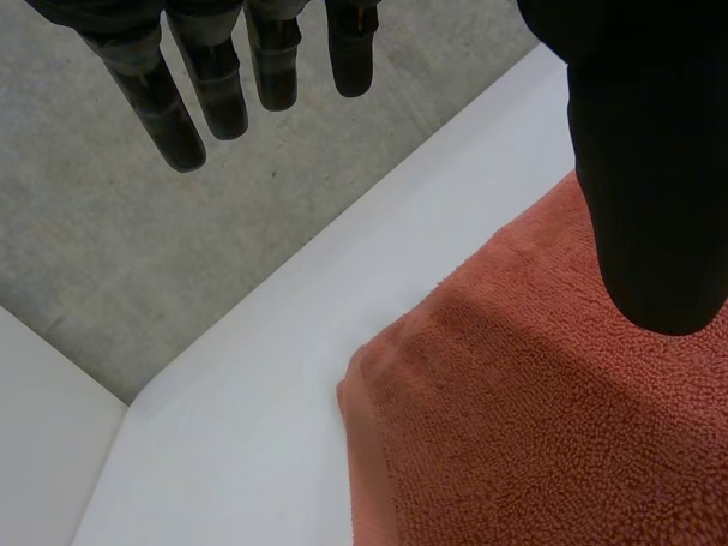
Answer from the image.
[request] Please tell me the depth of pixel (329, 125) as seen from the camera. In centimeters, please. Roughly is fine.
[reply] That's 64 cm.
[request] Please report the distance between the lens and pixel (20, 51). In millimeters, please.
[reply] 528 mm or so.
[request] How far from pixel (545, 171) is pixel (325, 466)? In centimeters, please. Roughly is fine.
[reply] ~27 cm
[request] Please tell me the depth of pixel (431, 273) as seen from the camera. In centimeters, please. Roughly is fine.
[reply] Depth: 35 cm.
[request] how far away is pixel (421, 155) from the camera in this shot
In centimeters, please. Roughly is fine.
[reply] It's 62 cm away.
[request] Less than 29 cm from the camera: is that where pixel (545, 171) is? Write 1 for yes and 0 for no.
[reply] 0
